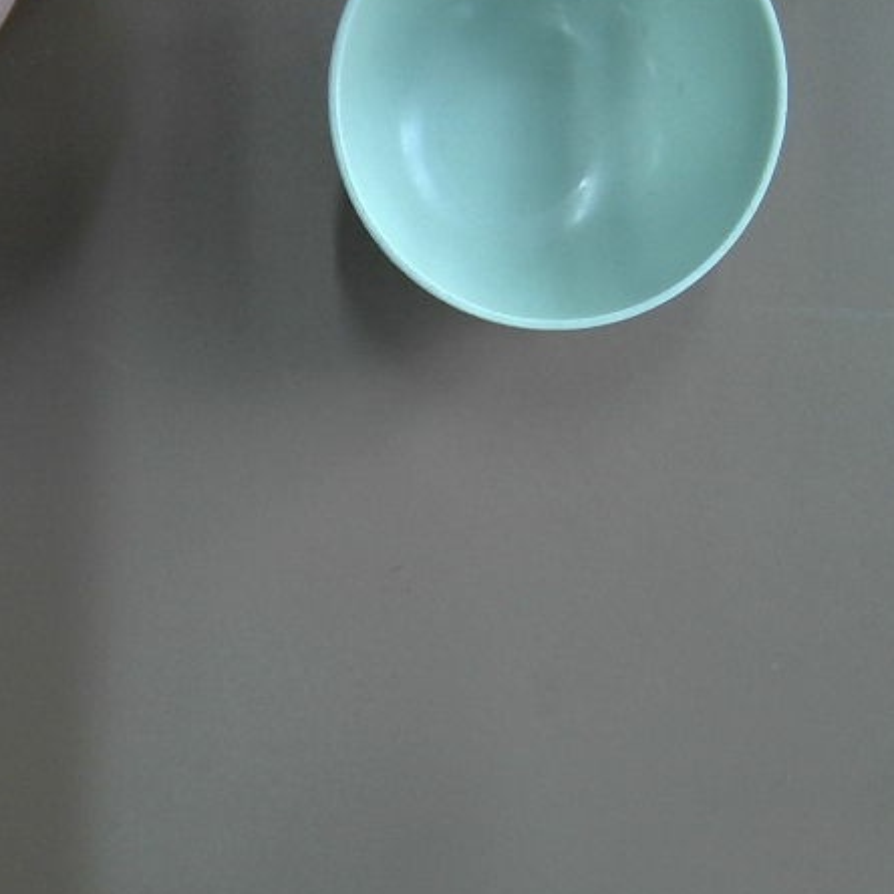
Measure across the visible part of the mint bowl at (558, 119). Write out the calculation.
True span: about 13.6 cm
Edge pixels: (331, 133), (784, 133)
Apparent span = 784 - 331 = 453 px
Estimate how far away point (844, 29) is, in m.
0.335
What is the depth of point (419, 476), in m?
0.342
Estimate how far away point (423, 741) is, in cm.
35.1
